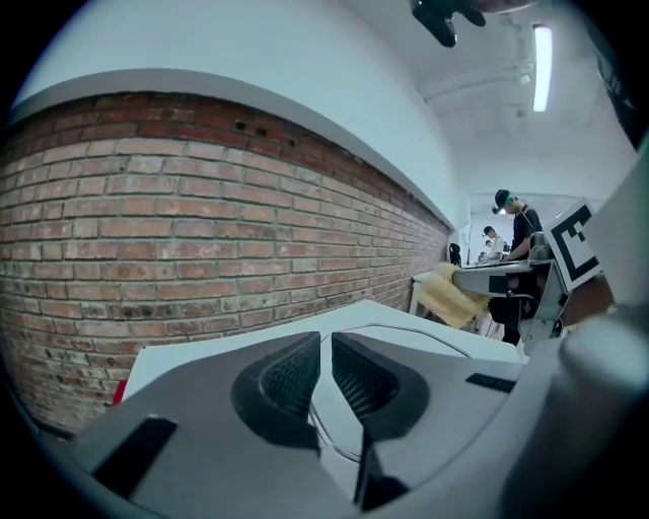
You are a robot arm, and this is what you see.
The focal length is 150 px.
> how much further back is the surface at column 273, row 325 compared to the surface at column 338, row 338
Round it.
0.42 m
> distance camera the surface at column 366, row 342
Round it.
0.09 m
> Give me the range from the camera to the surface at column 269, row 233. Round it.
0.48 m
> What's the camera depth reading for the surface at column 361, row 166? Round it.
0.72 m
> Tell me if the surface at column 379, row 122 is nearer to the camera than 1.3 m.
Yes
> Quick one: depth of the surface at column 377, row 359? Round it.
0.07 m
